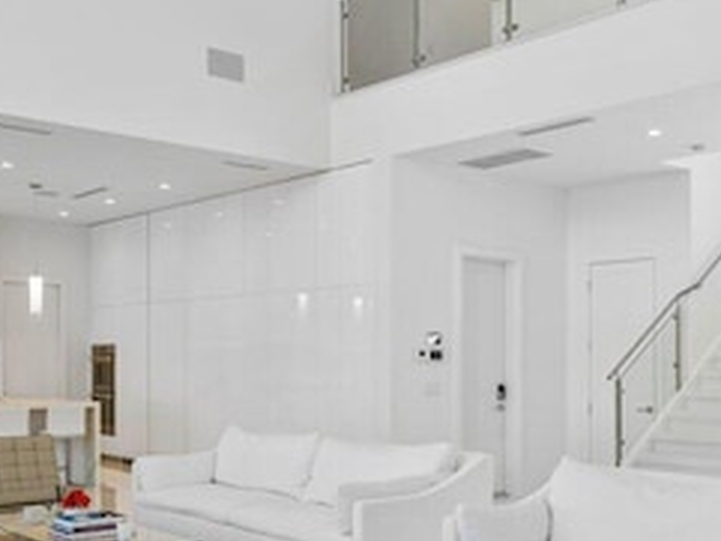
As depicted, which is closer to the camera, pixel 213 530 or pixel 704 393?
pixel 213 530

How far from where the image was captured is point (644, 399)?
923 centimetres

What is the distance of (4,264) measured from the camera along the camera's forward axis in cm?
1266

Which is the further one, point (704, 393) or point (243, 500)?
point (704, 393)

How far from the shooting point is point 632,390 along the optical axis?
30.3 feet

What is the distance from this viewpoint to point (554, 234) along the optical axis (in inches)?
402

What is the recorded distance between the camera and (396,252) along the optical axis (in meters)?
8.69

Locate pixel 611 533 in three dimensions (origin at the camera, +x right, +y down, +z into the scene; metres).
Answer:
(1.21, 1.27, 4.77)

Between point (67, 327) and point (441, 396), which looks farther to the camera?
point (67, 327)

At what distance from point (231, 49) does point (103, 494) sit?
3.94m

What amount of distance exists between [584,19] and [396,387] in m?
3.30

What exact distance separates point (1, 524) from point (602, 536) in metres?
3.62

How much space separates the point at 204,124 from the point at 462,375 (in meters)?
3.18

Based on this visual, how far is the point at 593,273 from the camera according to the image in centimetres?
1005

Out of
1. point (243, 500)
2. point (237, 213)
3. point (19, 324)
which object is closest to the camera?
point (243, 500)

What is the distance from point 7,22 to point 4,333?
233 inches

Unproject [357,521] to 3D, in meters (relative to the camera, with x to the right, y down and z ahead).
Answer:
(-0.01, 1.39, 5.56)

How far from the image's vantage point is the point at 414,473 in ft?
20.6

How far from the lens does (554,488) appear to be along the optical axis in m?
5.20

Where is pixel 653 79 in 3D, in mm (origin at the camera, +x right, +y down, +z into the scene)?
(1873, -1201, 6593)

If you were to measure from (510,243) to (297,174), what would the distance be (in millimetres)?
2076

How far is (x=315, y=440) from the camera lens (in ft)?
23.9

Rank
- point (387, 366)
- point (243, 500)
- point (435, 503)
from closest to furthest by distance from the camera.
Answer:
1. point (435, 503)
2. point (243, 500)
3. point (387, 366)
